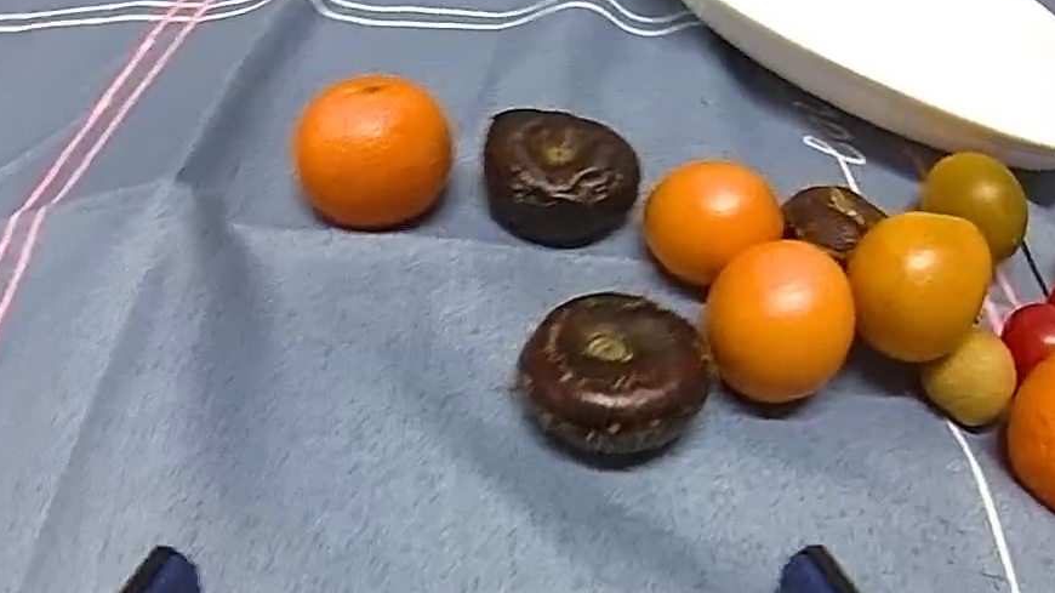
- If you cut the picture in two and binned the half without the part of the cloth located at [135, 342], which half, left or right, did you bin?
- Right
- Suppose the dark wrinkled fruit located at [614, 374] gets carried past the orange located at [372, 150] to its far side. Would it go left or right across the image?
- Left
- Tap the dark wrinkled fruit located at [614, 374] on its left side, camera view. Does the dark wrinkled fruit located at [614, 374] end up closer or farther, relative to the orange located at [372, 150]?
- Farther
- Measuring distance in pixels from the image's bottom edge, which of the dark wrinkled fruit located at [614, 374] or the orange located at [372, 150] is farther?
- The orange
